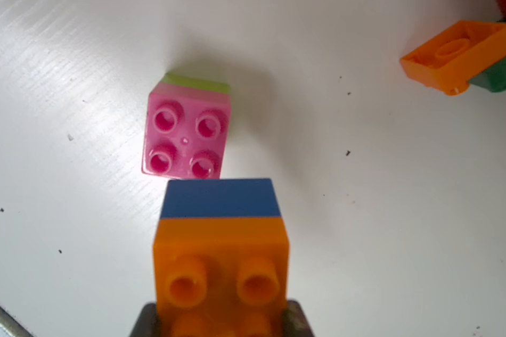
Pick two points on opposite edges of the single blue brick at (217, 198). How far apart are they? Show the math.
Physical size ~ 3.3 cm
Opposite edges: (163, 200), (276, 197)
Size in pixels = sqrt((276 - 163)**2 + (200 - 197)**2) = 113 px
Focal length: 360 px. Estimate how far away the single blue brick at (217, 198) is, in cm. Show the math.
Distance = focal length * physical size / size in pixels = 360 * 3.3 / 113 = 10.5 cm
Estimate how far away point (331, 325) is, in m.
0.22
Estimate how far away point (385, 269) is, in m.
0.21
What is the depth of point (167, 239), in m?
0.09
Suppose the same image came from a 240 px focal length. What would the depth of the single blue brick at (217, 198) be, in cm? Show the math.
Distance = focal length * physical size / size in pixels = 240 * 3.3 / 113 = 7.0 cm
